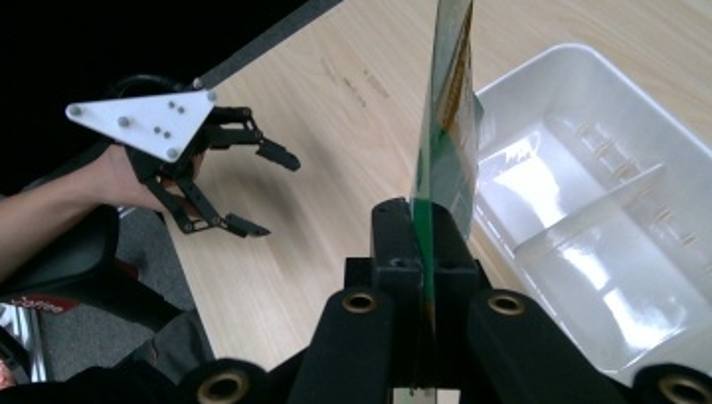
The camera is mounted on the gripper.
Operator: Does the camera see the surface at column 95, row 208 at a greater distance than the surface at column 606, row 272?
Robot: yes
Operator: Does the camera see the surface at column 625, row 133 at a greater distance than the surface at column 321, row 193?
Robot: no
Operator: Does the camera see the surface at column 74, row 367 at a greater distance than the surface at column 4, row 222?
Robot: yes
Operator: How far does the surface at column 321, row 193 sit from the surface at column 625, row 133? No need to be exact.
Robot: roughly 28 centimeters
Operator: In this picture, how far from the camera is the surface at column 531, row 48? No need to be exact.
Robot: roughly 45 centimeters
